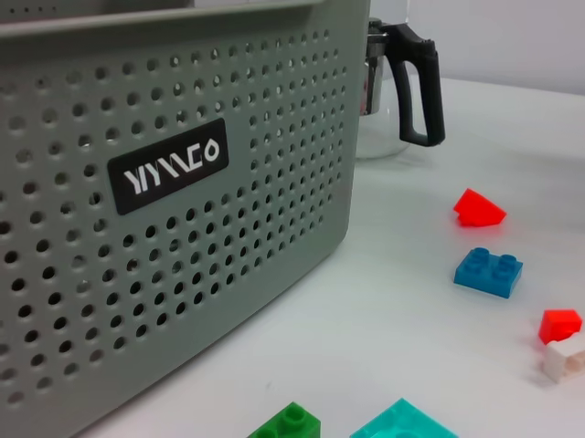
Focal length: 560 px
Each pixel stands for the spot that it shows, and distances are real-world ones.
From the spot at (278, 77) to the spot at (418, 164) it is twelve inches.
The 3D distance between the spot at (214, 50) and the spot at (360, 172) comes to twelve inches.
The estimated depth of the spot at (69, 320) from the camera is eight inches.
The camera sees the spot at (126, 231) at a depth of eight inches.
Of the spot at (360, 172) and the spot at (165, 174), nearest the camera position is the spot at (165, 174).
